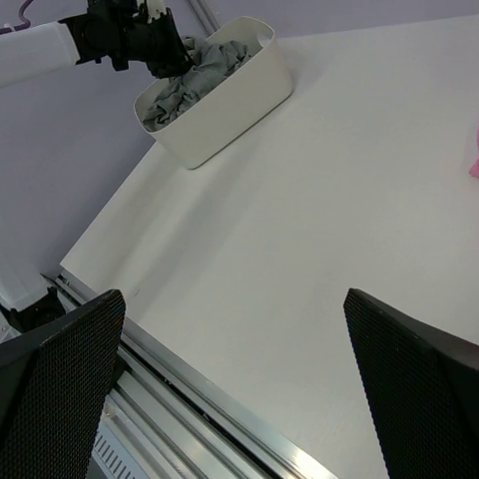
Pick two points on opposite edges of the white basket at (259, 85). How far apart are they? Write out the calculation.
True span ≈ 26.9 cm
Edge pixels: (157, 140), (277, 44)
Span in the image = √((277 − 157)² + (140 − 44)²) = 154 px
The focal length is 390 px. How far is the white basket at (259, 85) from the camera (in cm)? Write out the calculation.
Depth = focal length × true span ÷ span in the image = 390 × 26.9 ÷ 154 = 68.1 cm
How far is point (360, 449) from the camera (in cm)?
37.7
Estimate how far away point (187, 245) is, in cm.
66.9
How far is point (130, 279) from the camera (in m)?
0.70
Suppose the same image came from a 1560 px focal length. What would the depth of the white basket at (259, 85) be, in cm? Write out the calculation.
Depth = focal length × true span ÷ span in the image = 1560 × 26.9 ÷ 154 = 272.5 cm
